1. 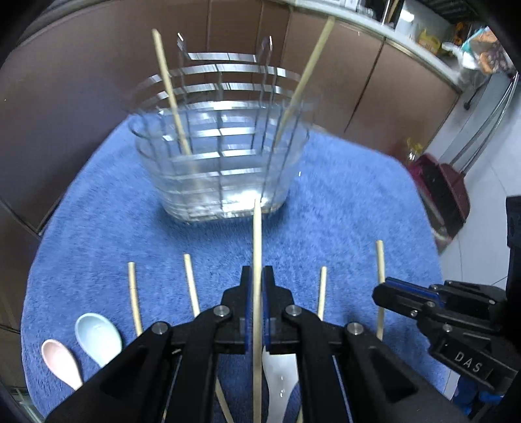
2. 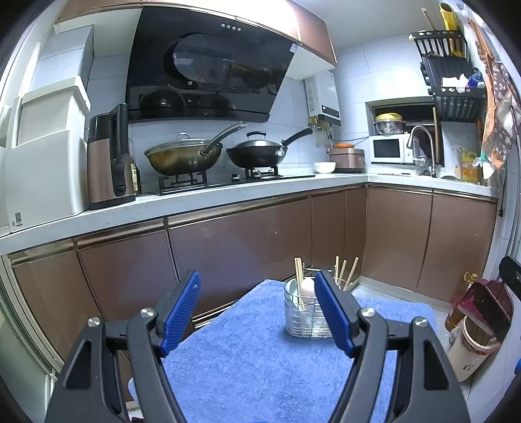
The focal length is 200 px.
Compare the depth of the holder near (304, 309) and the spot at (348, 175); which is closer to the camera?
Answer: holder near (304, 309)
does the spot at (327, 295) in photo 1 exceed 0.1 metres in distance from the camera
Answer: yes
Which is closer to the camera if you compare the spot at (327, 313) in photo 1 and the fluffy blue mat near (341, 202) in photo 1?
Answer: spot at (327, 313) in photo 1
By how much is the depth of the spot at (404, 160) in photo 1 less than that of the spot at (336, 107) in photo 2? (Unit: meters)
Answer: 0.755
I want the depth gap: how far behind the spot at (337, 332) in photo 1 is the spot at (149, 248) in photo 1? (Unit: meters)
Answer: 0.112
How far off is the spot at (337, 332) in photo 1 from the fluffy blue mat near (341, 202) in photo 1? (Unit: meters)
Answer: 0.206
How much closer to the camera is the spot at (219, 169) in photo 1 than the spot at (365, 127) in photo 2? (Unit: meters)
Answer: 1.363
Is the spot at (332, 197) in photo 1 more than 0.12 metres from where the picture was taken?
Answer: yes
